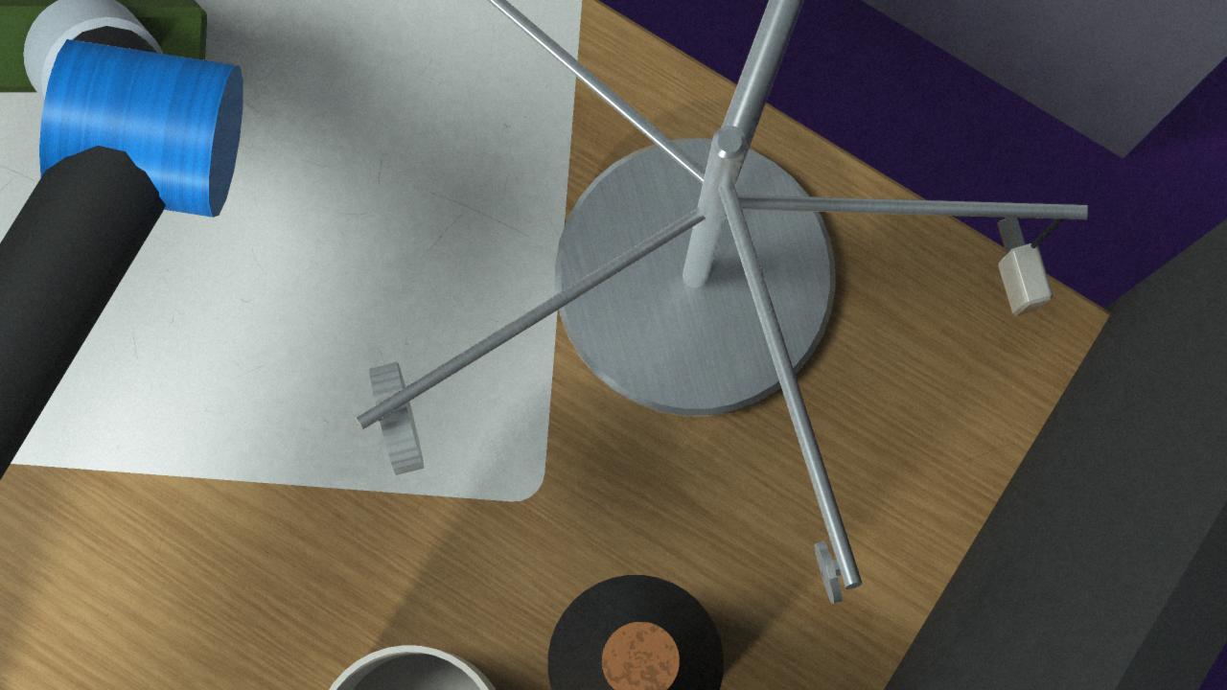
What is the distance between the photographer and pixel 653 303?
1.318 meters

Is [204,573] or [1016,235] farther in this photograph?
[204,573]

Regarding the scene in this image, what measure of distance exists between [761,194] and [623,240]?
7.4 centimetres

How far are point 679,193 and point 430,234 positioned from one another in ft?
0.423

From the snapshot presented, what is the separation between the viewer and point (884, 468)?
1.323 metres

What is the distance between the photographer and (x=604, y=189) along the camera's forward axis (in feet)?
4.349

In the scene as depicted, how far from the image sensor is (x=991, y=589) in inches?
44.57

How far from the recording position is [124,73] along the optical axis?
102.5 centimetres

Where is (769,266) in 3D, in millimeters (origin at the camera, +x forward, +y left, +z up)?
(1321, -79, 40)

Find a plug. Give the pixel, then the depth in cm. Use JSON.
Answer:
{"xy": [1022, 270], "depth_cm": 119.1}

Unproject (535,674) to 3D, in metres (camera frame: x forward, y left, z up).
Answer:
(1.308, 0.039, -0.165)

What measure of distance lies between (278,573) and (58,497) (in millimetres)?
118

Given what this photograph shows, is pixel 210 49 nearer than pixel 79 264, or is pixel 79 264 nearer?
pixel 79 264

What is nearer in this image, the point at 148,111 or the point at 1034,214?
the point at 148,111

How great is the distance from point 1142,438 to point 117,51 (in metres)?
0.427

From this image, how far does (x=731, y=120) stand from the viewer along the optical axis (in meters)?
1.061

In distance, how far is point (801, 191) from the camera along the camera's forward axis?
1328 millimetres

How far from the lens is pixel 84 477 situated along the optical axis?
131.9 centimetres
